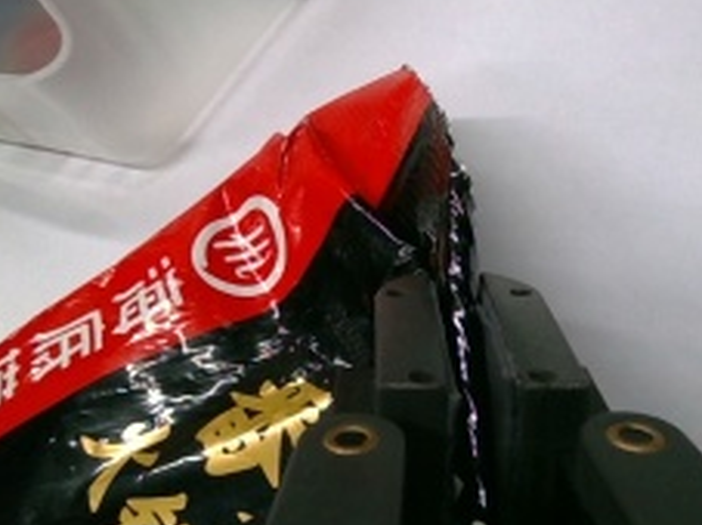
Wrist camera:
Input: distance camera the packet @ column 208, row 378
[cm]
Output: 13.8 cm.
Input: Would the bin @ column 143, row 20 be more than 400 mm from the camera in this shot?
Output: No.
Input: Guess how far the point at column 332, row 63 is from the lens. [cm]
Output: 24.1 cm.
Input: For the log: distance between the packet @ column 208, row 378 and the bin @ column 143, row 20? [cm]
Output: 14.3 cm.
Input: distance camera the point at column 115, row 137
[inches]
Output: 9.7 in.
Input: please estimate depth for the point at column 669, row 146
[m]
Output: 0.146 m.
